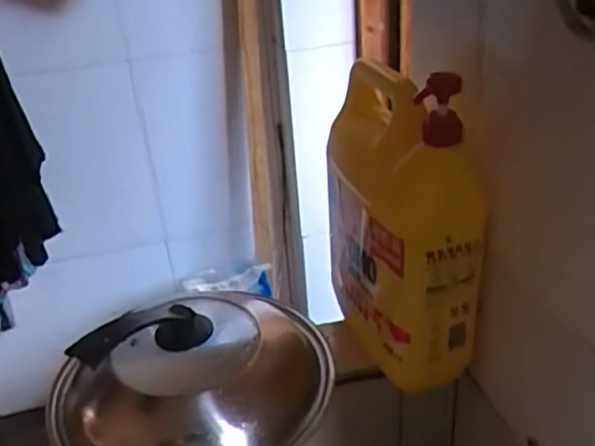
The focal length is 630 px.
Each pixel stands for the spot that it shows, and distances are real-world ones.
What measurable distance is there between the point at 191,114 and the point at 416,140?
0.956 metres

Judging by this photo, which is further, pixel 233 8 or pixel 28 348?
pixel 28 348

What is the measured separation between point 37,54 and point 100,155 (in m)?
0.260

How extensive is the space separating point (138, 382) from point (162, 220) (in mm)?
910

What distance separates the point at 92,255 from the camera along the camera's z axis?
1.508 meters

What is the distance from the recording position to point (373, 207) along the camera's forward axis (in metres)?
0.654

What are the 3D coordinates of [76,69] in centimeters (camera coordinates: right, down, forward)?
(-44.2, -30.8, 126.9)

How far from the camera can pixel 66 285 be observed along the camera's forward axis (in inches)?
59.25

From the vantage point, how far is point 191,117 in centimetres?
145.5

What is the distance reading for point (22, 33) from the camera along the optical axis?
120.6 cm

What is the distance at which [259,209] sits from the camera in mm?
1511

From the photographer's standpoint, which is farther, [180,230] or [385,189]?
[180,230]

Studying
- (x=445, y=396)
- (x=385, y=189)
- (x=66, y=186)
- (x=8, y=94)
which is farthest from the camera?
(x=66, y=186)

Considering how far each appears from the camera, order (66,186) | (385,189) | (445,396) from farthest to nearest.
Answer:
1. (66,186)
2. (445,396)
3. (385,189)

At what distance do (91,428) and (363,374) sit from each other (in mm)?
297

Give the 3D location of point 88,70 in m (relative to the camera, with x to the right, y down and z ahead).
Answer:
(-0.419, -0.307, 1.271)

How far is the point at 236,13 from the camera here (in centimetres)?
124.9

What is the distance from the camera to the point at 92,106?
1.337m

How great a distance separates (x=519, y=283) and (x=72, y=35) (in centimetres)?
98.1

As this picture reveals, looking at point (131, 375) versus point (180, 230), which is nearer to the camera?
point (131, 375)

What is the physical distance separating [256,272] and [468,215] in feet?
2.874

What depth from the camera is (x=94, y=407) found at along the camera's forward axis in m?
0.668

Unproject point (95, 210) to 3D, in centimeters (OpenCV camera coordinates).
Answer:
(-47.0, -3.0, 147.8)
